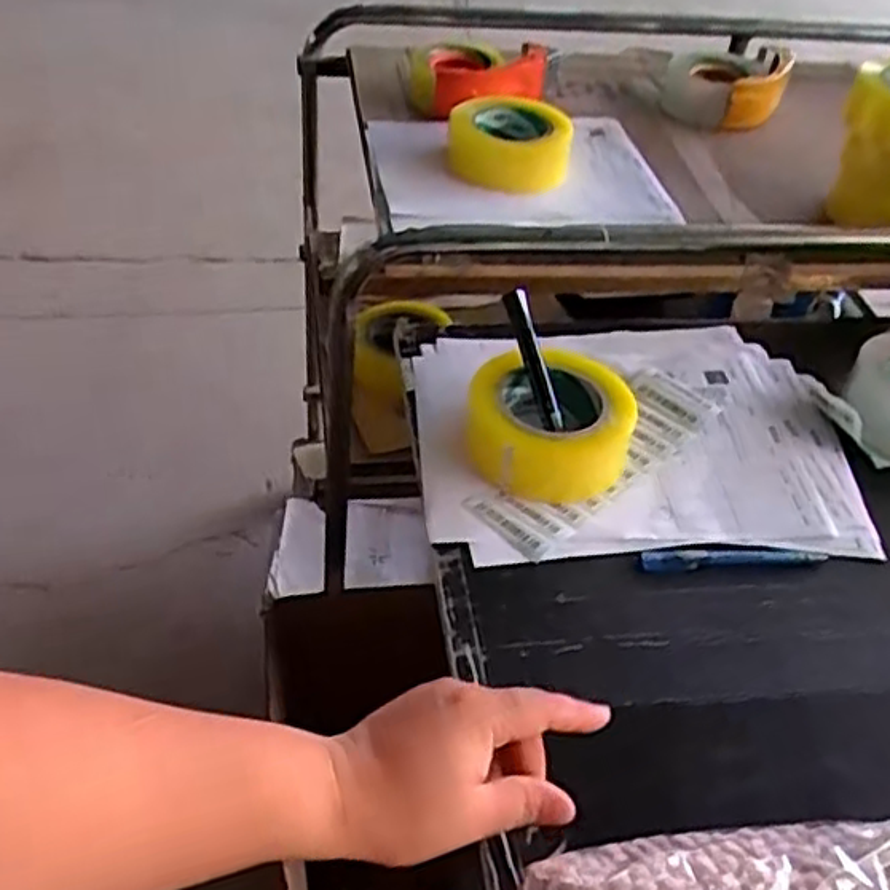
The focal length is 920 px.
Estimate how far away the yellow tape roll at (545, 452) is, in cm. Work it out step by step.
Endpoints: (465, 420), (638, 420)
Real span ≈ 13.0 cm
Apparent span = 638 − 465 = 173 px
Depth = focal length × real span ÷ apparent span = 920 × 13.0 ÷ 173 = 69.1 cm
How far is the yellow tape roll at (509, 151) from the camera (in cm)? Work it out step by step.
Endpoints: (447, 144), (572, 144)
Real span ≈ 12.9 cm
Apparent span = 572 − 447 = 125 px
Depth = focal length × real span ÷ apparent span = 920 × 12.9 ÷ 125 = 94.9 cm
